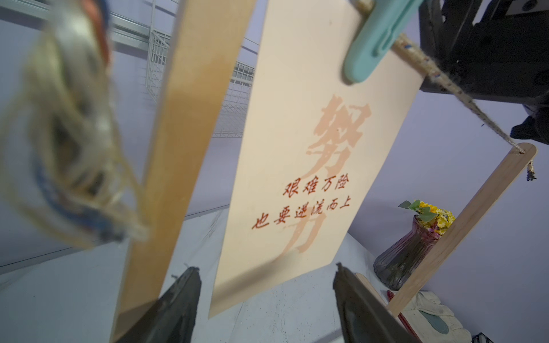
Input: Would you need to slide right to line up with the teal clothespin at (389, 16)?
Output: Yes.
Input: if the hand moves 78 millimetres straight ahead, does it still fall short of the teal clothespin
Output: No.
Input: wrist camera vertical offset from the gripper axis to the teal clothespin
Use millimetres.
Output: 105 up
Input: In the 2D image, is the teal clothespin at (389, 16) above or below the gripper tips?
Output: Above.
